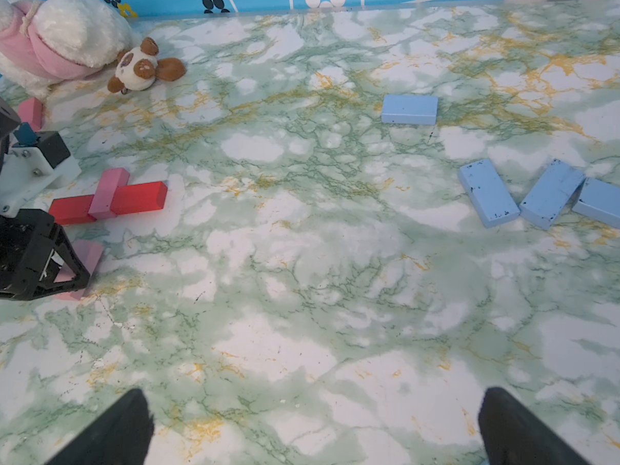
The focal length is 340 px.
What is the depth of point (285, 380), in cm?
29.3
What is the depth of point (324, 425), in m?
0.272
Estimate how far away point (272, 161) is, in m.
0.408
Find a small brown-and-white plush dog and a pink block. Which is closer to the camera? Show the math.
Small brown-and-white plush dog: pixel (138, 67), depth ≈ 49.2 cm
Pink block: pixel (114, 178), depth ≈ 42.9 cm
Compare the depths: 42.9 < 49.2
Answer: pink block
